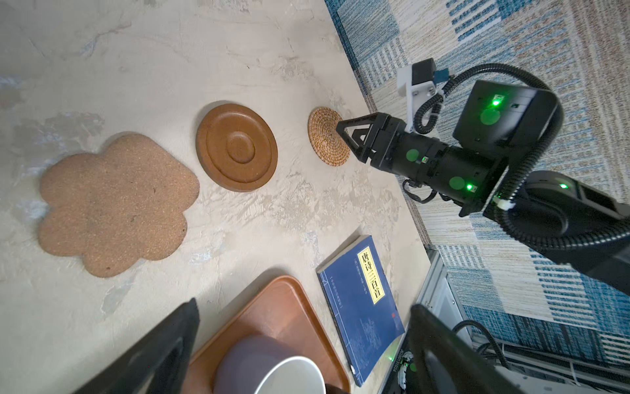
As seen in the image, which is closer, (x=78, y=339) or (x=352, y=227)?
(x=78, y=339)

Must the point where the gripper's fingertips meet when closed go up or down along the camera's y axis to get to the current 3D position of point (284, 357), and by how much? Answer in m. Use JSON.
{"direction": "down", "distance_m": 0.089}

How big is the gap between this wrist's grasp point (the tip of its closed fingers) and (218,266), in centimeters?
19.2

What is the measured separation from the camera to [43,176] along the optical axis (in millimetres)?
181

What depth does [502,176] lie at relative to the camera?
9.08 inches

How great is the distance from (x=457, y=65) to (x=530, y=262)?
427 mm

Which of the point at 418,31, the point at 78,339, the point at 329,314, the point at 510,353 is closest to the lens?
the point at 78,339

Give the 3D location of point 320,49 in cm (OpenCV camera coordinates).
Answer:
(3.6, -26.5, 44.3)

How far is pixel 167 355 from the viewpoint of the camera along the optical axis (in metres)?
0.072

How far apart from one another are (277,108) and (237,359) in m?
0.310

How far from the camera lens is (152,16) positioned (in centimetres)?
25.9

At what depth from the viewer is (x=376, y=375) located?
38.4cm

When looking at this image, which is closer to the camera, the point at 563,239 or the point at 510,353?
the point at 563,239

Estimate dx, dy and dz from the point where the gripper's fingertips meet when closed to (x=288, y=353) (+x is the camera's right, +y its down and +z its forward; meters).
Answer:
(-0.012, 0.090, 0.109)

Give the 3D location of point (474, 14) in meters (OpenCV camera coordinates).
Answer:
(0.303, -0.286, 0.384)

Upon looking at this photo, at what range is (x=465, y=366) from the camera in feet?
0.217

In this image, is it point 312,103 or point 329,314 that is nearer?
point 329,314

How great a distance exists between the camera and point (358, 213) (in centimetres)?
43.0

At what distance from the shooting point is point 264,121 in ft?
1.042

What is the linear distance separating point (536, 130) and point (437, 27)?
1.104 feet

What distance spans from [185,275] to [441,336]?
0.780 feet

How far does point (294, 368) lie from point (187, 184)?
0.215m

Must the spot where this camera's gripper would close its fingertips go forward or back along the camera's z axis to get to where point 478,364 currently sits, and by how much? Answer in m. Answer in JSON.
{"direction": "back", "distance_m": 0.031}

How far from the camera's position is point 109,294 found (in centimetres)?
19.7

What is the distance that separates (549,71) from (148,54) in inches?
22.97

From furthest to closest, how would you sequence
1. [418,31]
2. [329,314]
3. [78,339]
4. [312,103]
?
[418,31] → [312,103] → [329,314] → [78,339]

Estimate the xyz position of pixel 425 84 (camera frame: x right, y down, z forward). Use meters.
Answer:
(0.158, -0.126, 0.282)
